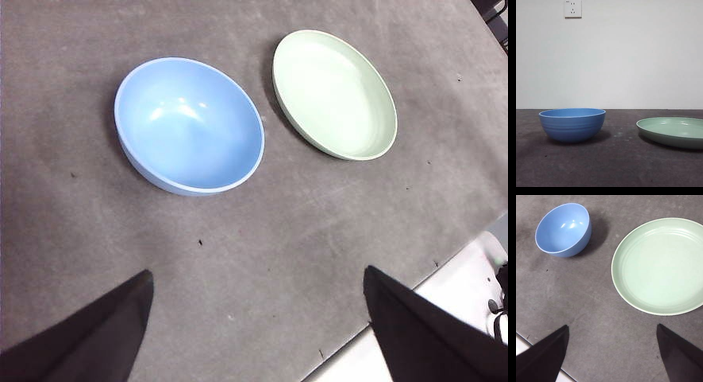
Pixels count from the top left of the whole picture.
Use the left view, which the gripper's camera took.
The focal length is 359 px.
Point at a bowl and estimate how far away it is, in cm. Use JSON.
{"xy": [188, 125], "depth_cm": 37.4}
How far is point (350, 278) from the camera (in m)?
0.403
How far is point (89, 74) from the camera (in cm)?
35.6
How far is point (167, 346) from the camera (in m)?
0.293
